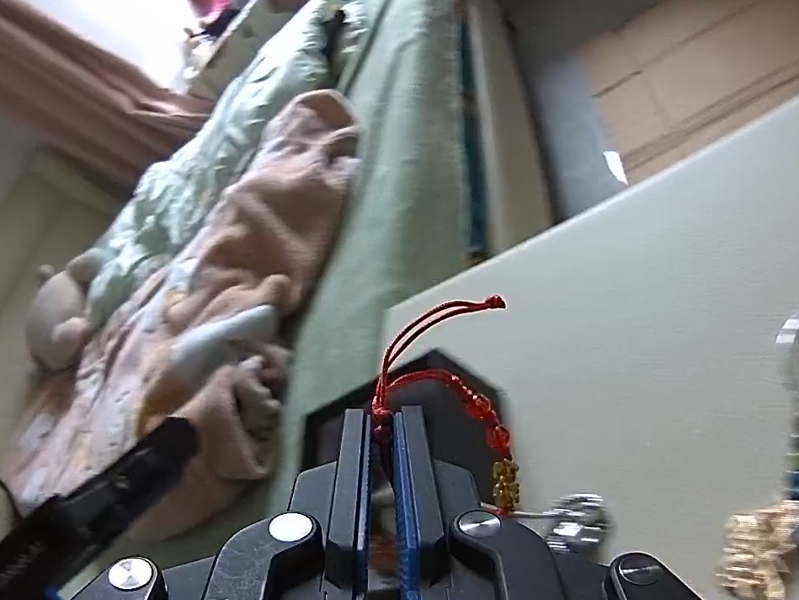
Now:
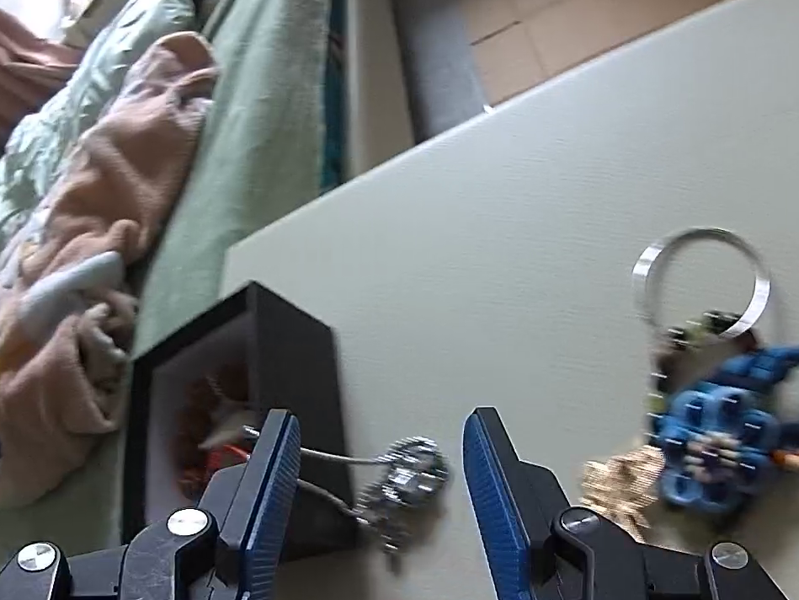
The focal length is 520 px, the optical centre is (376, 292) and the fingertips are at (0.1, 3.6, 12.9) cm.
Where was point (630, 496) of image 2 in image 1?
[772, 545]
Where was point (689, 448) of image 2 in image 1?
out of view
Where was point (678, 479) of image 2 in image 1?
out of view
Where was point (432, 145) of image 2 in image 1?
[587, 216]
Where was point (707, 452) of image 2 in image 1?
out of view
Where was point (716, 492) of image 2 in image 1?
out of view
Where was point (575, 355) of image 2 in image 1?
[725, 418]
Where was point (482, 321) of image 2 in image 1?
[639, 385]
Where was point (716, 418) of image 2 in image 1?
out of view
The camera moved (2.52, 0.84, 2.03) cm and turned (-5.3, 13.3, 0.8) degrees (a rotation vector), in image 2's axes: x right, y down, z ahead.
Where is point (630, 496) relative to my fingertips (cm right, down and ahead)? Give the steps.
Match in image 1: (772, 545)
Lens distortion: too large to triangulate
Depth by eye ≈ 14.8 cm
Right of the camera ≈ 8.4 cm
Down from the camera ≈ 6.8 cm
Offset = (right, down, depth) − fingertips = (8.4, 6.8, 14.8) − (0.1, 3.6, 12.9) = (8.3, 3.2, 1.9) cm
Between the fingers? no
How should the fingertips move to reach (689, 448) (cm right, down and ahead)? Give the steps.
Match in image 1: out of view, so can't triangulate
Depth by eye ≈ 13.0 cm
Right of the camera ≈ 9.4 cm
Down from the camera ≈ 4.7 cm
Offset = (right, down, depth) − fingertips = (9.4, 4.7, 13.0) − (0.1, 3.6, 12.9) = (9.3, 1.1, 0.1) cm
Between the fingers? no
